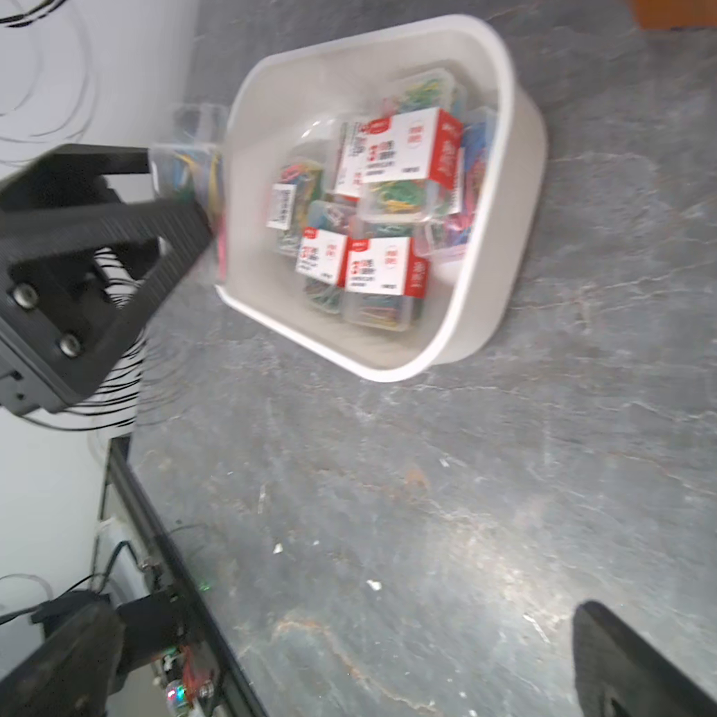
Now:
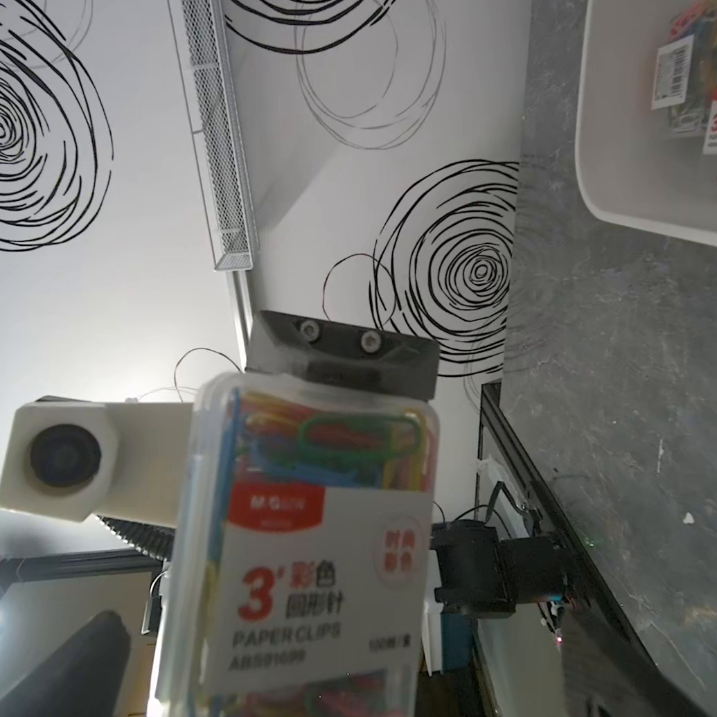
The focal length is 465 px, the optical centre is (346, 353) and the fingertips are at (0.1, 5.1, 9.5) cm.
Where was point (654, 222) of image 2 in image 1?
[264, 315]
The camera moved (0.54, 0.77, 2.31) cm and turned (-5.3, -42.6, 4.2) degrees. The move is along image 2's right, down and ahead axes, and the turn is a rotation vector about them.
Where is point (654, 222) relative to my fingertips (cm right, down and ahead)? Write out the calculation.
In image 1: (264, 315)
Lens distortion: small, but non-square pixels can throw off triangulation
Depth by eye ≈ 24.7 cm
Right of the camera ≈ 16.4 cm
Down from the camera ≈ -6.5 cm
From the fingertips = (right, down, depth) − fingertips = (16.4, -6.5, 24.7) − (0.1, 5.1, 9.5) = (16.3, -11.6, 15.2) cm
Would the fingertips close on that exact spot? no
